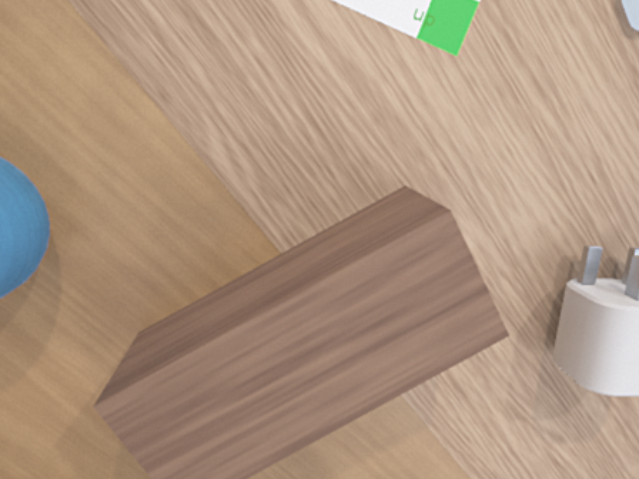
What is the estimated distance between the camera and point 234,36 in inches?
7.37

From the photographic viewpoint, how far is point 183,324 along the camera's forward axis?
18.9 cm

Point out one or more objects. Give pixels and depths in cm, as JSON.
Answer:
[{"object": "plug", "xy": [616, 328], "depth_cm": 19.1}, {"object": "block", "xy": [300, 347], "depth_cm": 16.0}]

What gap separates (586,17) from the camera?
196 mm

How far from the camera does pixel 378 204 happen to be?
0.201m

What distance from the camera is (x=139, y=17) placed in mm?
183

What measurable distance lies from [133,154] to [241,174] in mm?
42

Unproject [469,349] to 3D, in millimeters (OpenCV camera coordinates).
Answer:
(51, 38, 166)

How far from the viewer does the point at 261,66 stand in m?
0.191

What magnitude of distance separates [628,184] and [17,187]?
0.241 metres

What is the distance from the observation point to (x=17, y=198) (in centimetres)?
16.2

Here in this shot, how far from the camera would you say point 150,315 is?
0.211m

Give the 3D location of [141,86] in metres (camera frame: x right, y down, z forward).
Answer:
(-0.066, -0.057, 0.189)

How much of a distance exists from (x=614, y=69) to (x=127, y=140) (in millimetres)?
199
